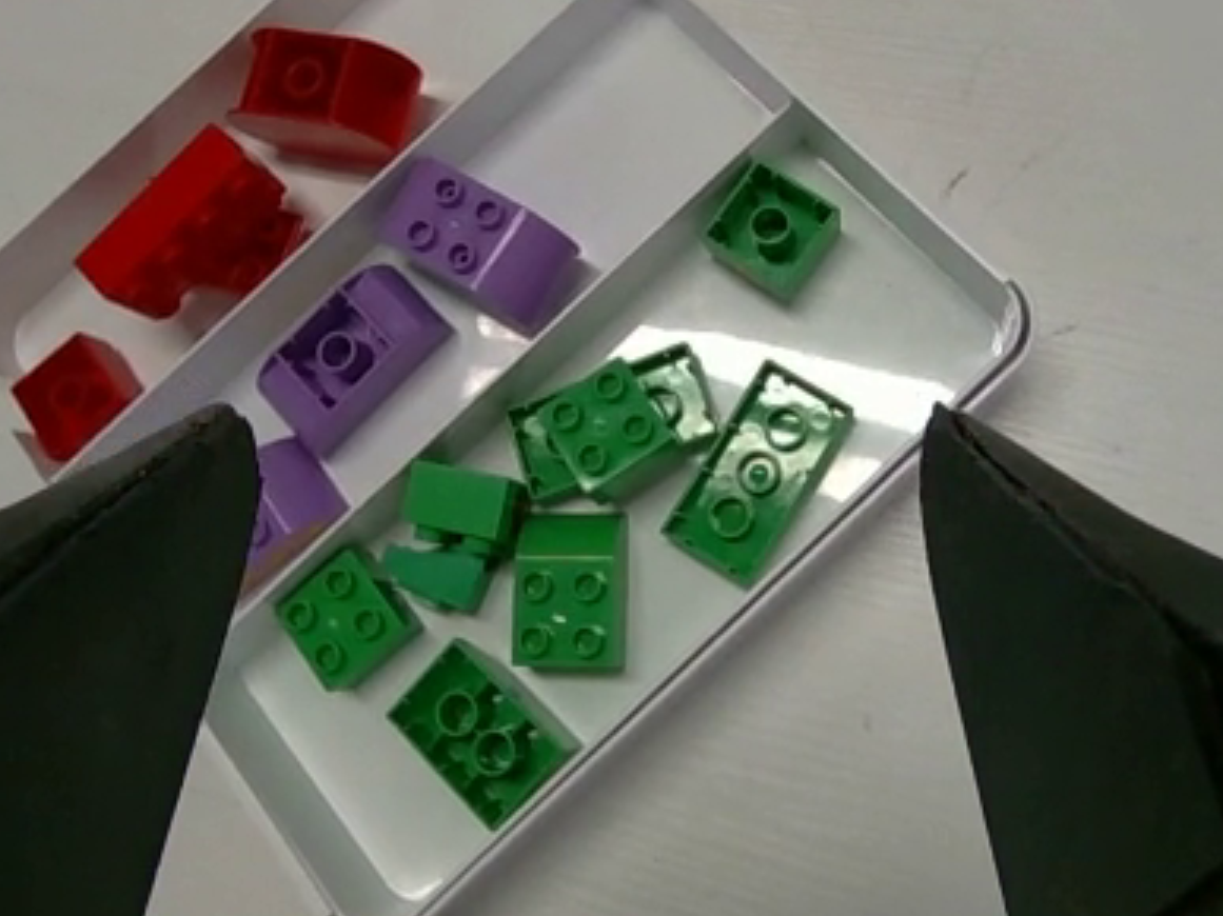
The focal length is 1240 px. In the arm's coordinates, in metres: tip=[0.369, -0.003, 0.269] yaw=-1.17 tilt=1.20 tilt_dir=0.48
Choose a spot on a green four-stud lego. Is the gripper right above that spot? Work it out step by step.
Green four-stud lego: pixel (775, 232)
Going straight down, the gripper lands at: (756, 582)
Offset right in the picture ≈ 0.005 m
Offset up in the picture ≈ 0.114 m
Picture right, in the arm's axes = (cos(yaw), sin(yaw)) = (cos(-1.17), sin(-1.17)) = (0.390, -0.921)
Picture up, in the arm's axes = (-sin(yaw), cos(yaw)) = (0.921, 0.390)
Move = offset right × picture right + offset up × picture up = 0.005 × (0.390, -0.921) + 0.114 × (0.921, 0.390) = (0.107, 0.040) m
Goal = tip + move = (0.369, -0.003) + (0.107, 0.040) = (0.476, 0.037) m
Length of the move = √(0.107² + 0.040²) = 0.114 m
Lined up (within 0.02 m)? 0.114 ≥ 0.02, so no
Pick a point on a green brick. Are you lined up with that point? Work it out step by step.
Green brick: pixel (570, 582)
Going straight down, the gripper lands at: (756, 582)
Offset right in the picture ≈ -0.057 m
Offset up in the picture ≈ 0.000 m
Picture right, in the arm's axes = (cos(yaw), sin(yaw)) = (cos(-1.17), sin(-1.17)) = (0.390, -0.921)
Picture up, in the arm's axes = (-sin(yaw), cos(yaw)) = (0.921, 0.390)
Move = offset right × picture right + offset up × picture up = -0.057 × (0.390, -0.921) + 0.000 × (0.921, 0.390) = (-0.022, 0.052) m
Goal = tip + move = (0.369, -0.003) + (-0.022, 0.052) = (0.347, 0.049) m
Length of the move = √((-0.022)² + 0.052²) = 0.056 m
Lined up (within 0.02 m)? 0.056 ≥ 0.02, so no
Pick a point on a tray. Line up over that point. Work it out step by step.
Tray: pixel (592, 93)
Going straight down, the gripper lands at: (756, 582)
Offset right in the picture ≈ -0.058 m
Offset up in the picture ≈ 0.171 m
Picture right, in the arm's axes = (cos(yaw), sin(yaw)) = (cos(-1.17), sin(-1.17)) = (0.390, -0.921)
Picture up, in the arm's axes = (-sin(yaw), cos(yaw)) = (0.921, 0.390)
Move = offset right × picture right + offset up × picture up = -0.058 × (0.390, -0.921) + 0.171 × (0.921, 0.390) = (0.135, 0.120) m
Goal = tip + move = (0.369, -0.003) + (0.135, 0.120) = (0.504, 0.117) m
Length of the move = √(0.135² + 0.120²) = 0.181 m
Lined up before the move (within 0.02 m)? 0.181 ≥ 0.02, so no
